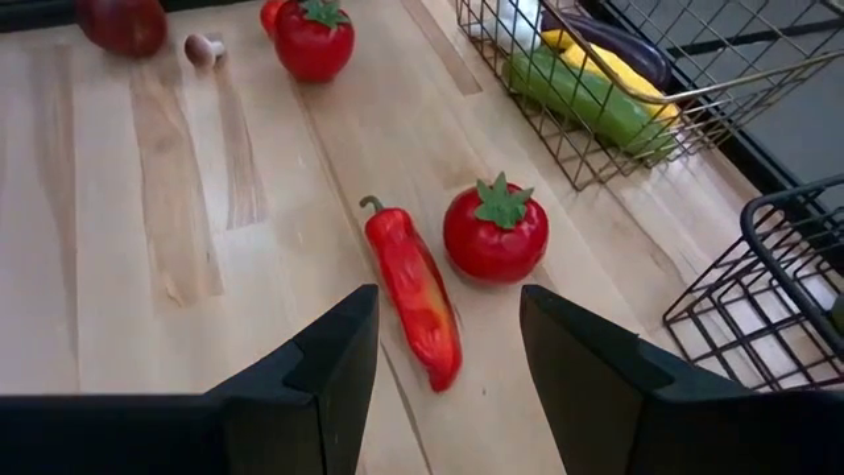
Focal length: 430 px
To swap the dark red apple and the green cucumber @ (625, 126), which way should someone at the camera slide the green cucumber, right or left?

Left.

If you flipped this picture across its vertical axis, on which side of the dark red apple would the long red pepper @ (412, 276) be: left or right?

Left.

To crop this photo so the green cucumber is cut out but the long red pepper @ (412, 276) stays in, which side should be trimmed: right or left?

Right.

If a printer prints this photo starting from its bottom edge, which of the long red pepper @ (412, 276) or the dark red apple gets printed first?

The long red pepper.

